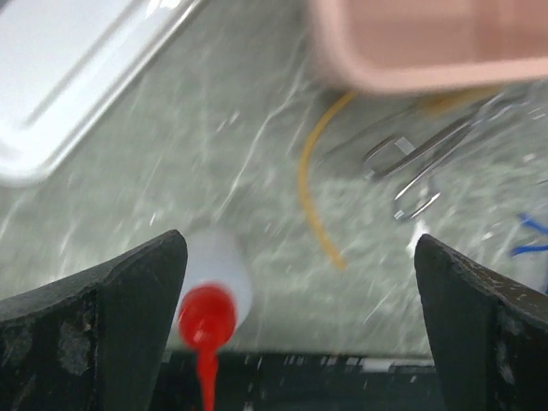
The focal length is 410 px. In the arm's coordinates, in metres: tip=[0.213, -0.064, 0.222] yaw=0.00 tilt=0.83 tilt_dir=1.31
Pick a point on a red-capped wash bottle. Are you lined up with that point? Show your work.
Red-capped wash bottle: pixel (216, 294)
Going straight down, the gripper lands at: (243, 185)
Offset right in the picture ≈ -0.028 m
Offset up in the picture ≈ -0.053 m
Picture right, in the arm's axes = (cos(yaw), sin(yaw)) = (cos(0.00), sin(0.00)) = (1.000, 0.000)
Picture up, in the arm's axes = (-sin(yaw), cos(yaw)) = (0.000, 1.000)
Move = offset right · picture right + offset up · picture up = -0.028 · (1.000, 0.000) + (-0.053) · (0.000, 1.000) = (-0.028, -0.053) m
Goal = tip + move = (0.213, -0.064) + (-0.028, -0.053) = (0.185, -0.117) m
Distance to move = √((-0.028)² + (-0.053)²) = 0.060 m
Lined up (within 0.02 m)? 0.060 ≥ 0.02, so no
